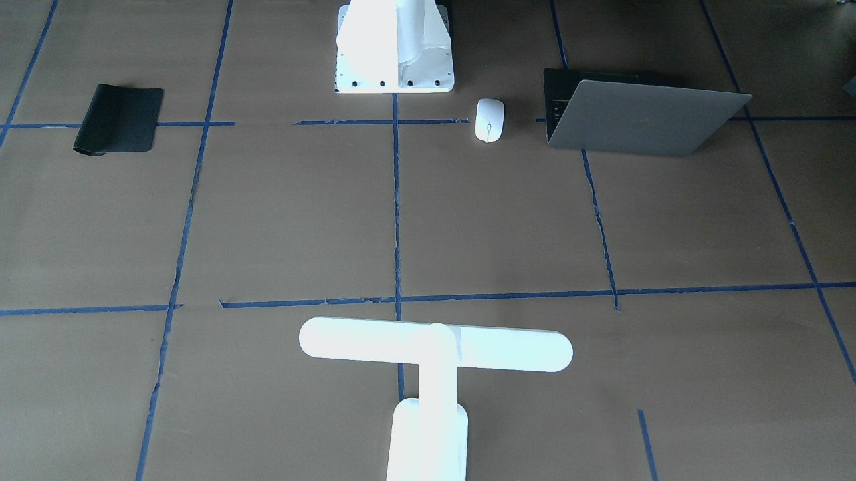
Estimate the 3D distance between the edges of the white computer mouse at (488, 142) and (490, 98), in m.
0.109
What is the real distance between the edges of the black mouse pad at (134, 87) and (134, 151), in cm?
16.0
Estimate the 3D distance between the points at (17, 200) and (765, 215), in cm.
147.4
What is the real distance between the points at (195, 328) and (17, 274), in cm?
33.9
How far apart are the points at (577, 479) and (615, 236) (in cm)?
44.8
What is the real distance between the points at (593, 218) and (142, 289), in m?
0.855
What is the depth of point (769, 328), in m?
0.846
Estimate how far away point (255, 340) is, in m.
0.792
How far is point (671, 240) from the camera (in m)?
0.914
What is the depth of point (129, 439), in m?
0.725
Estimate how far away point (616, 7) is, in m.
1.181
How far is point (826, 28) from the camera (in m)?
1.185
